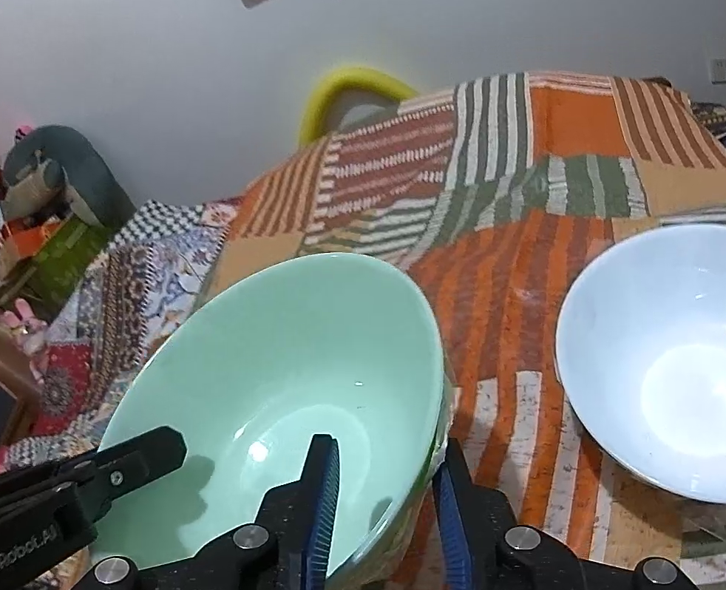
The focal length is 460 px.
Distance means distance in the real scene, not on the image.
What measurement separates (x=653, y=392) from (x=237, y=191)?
1.536 metres

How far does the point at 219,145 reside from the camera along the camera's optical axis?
4.687 feet

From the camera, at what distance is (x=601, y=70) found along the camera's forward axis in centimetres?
117.6

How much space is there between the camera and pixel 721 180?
0.324 m

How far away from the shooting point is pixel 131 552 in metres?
0.134

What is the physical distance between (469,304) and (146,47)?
144.4 cm

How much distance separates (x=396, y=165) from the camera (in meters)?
0.581

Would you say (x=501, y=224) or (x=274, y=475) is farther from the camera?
(x=501, y=224)

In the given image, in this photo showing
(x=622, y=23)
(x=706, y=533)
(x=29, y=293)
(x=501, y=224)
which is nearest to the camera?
(x=706, y=533)

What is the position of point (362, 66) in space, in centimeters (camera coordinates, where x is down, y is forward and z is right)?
(-68.7, 125.0, -0.6)

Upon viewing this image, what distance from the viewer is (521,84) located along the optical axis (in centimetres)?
55.3

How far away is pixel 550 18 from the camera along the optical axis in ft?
3.587

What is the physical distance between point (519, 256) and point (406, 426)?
0.547ft

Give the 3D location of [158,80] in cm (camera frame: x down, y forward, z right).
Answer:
(-71.1, 127.1, -66.4)

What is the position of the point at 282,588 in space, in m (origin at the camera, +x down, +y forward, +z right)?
(0.048, 0.064, -0.014)

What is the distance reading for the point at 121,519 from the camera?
144 millimetres

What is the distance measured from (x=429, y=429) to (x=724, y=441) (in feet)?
0.508

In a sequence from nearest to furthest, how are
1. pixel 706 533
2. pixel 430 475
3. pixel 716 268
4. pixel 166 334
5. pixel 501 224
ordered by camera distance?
pixel 430 475
pixel 706 533
pixel 716 268
pixel 501 224
pixel 166 334

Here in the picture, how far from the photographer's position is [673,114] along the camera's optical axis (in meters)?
0.449

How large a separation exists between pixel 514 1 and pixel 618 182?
1.064 m

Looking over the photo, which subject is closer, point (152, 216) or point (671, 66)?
point (152, 216)

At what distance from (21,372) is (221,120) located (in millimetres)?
1120

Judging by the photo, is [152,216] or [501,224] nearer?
[501,224]
